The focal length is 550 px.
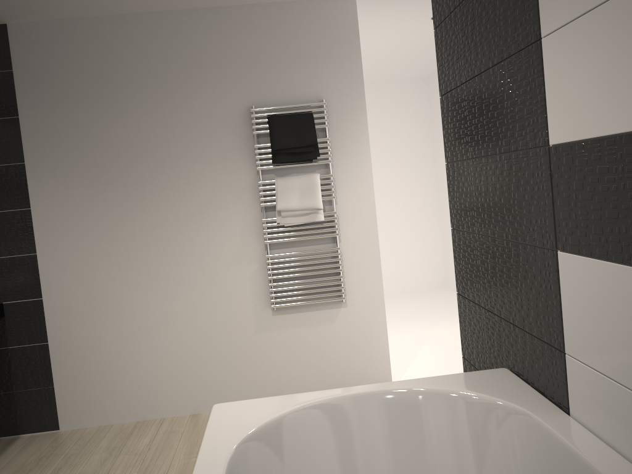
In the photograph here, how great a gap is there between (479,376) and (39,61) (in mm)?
3055

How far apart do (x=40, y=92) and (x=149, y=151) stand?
0.73 metres

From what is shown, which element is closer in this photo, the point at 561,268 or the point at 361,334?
the point at 561,268

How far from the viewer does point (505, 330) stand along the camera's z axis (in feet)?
6.15

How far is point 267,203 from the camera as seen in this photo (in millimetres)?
3411

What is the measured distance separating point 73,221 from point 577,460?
9.91 ft

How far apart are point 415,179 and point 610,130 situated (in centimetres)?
541

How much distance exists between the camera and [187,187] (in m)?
3.42

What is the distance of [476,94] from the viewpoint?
1.91 m

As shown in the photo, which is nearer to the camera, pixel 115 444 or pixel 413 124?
pixel 115 444

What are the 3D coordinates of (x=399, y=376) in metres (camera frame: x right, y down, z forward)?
(0.58, 1.10, 3.82)

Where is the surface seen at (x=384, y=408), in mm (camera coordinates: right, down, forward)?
(223, 614, 1776)

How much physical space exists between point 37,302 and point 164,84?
156 cm

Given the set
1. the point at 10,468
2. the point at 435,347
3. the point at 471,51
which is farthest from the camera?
the point at 435,347

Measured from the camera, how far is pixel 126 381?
3.45 m

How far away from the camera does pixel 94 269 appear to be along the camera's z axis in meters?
3.40

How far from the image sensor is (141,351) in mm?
3446

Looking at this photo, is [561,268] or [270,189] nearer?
[561,268]

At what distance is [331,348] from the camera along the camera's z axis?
3532 mm

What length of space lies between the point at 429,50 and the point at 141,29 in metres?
2.82

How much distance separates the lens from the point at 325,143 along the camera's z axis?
3.42 m

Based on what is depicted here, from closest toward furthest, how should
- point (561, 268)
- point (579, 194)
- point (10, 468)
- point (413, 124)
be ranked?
point (579, 194), point (561, 268), point (10, 468), point (413, 124)

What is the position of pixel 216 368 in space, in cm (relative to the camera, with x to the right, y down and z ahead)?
(-64, 95, 349)
